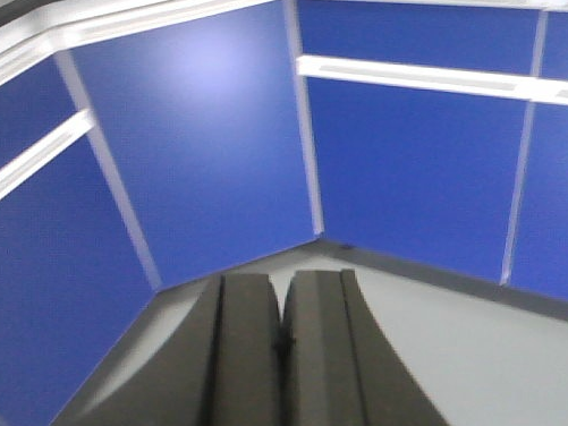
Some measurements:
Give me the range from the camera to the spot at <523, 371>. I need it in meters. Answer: roughly 1.030 m
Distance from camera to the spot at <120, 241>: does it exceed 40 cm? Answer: yes
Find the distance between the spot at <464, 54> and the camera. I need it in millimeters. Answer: roughly 832 mm
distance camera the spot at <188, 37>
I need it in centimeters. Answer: roughly 87.2 cm
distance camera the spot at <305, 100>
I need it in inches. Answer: roughly 39.8 in
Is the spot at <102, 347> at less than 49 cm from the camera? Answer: no
